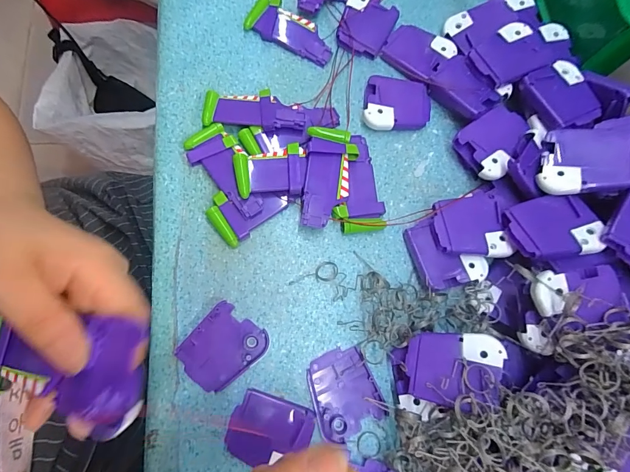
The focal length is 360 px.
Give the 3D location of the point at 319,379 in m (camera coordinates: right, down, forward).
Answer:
(0.003, 0.113, 0.279)

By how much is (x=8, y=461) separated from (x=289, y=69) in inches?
14.86

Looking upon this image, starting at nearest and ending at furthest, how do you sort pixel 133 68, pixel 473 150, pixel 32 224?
pixel 32 224 < pixel 473 150 < pixel 133 68

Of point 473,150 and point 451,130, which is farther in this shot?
point 451,130

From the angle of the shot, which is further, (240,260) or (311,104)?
(311,104)

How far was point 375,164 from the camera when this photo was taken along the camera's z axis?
0.33 m

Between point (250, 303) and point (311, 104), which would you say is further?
point (311, 104)

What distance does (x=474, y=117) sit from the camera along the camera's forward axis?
0.33m

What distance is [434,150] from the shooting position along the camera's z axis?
34.1 cm

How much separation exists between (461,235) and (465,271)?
30 mm

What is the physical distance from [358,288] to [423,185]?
113 millimetres

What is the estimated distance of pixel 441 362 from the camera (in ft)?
0.85

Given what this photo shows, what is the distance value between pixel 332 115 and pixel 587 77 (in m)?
0.22

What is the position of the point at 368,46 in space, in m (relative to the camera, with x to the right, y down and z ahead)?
(0.051, -0.183, 0.347)

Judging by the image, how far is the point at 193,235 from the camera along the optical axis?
0.30 meters

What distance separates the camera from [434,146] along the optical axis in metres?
0.34

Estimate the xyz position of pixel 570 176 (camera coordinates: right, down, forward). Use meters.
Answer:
(0.194, -0.046, 0.284)

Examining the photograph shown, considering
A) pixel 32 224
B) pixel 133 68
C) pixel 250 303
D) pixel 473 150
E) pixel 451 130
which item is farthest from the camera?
pixel 133 68

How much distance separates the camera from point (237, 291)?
0.29m

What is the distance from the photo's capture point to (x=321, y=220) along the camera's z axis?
0.960 feet

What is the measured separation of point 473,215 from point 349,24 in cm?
21.5

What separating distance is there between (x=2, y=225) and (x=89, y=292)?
0.06 m

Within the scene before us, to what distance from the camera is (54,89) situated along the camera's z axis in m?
0.68
